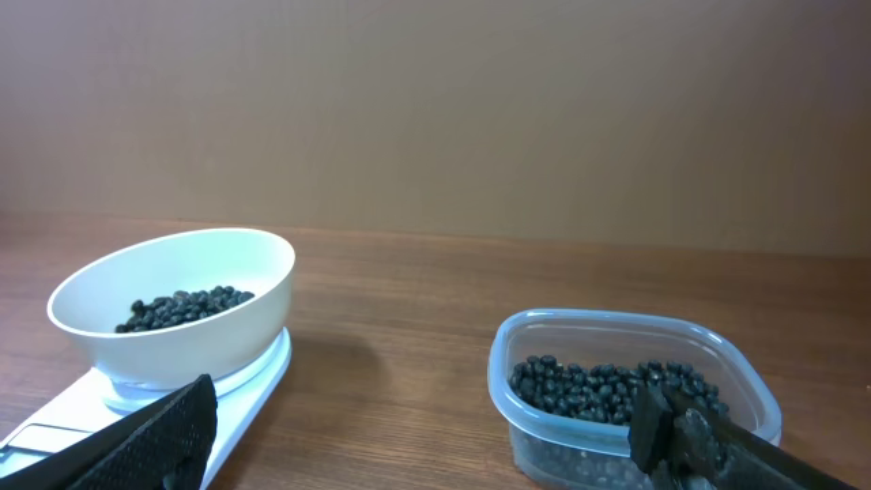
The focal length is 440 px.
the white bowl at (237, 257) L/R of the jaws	left
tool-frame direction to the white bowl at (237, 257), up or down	down
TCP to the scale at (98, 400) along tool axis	172 mm
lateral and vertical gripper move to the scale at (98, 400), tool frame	left 246 mm, down 168 mm
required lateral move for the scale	left
